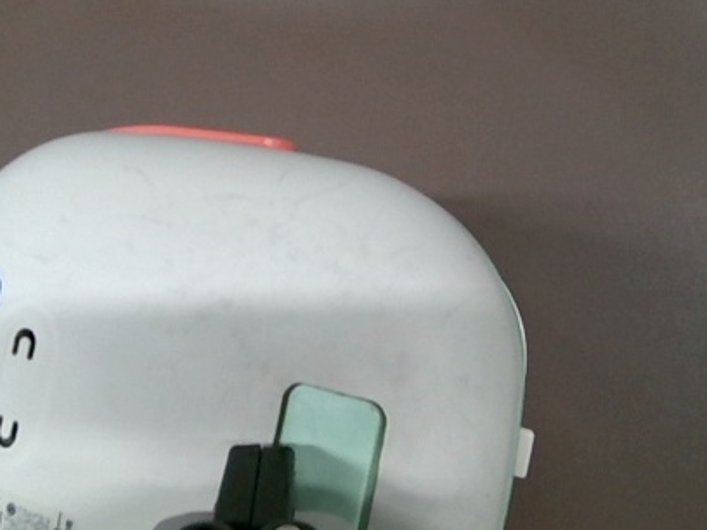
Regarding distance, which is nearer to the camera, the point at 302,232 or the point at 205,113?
the point at 302,232

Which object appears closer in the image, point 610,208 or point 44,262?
point 44,262

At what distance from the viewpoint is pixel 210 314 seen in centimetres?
17.6

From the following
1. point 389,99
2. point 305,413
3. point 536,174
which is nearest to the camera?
point 305,413

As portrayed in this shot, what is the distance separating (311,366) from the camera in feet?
0.561

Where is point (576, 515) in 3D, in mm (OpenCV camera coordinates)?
(103, 116, 319)

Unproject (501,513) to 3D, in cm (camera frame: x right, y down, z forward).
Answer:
(3.8, 6.5, 17.9)

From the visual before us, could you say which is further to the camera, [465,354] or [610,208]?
[610,208]

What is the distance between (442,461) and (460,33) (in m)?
0.254

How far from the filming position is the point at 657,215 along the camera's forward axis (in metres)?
0.320

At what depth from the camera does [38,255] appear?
189 millimetres

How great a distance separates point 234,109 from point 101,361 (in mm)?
238

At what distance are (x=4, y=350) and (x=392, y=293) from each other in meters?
0.114

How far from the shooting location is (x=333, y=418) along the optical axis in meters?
0.168

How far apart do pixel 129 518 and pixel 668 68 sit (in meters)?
0.303

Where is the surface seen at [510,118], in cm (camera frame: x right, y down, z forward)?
(7.9, -7.5, 34.2)

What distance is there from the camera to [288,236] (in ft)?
0.581

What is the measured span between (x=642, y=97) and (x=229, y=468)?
27.6 cm

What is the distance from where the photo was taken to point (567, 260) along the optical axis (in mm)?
330

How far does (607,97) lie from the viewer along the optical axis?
330mm

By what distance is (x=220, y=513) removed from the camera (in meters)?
0.123

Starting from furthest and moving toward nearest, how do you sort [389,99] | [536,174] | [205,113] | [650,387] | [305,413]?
1. [205,113]
2. [389,99]
3. [536,174]
4. [650,387]
5. [305,413]

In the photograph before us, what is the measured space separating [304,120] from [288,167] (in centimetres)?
19.6
